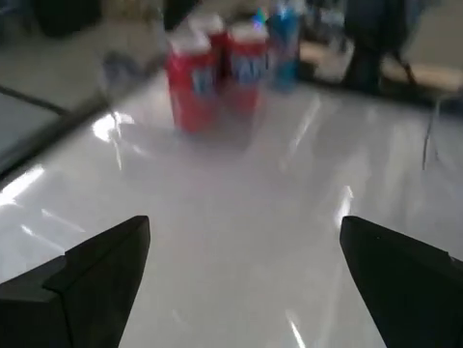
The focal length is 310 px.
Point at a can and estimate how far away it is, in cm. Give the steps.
Location: (192, 58)
Opposite edges: (191, 34), (191, 131)
Apparent size = 131 - 34 = 97 px
True size ≈ 13.4 cm
Distance from the camera = focal length × true size / apparent size = 310 × 13.4 / 97 = 42.8 cm
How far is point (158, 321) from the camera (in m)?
0.275
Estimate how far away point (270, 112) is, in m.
0.521
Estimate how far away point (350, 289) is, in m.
0.297
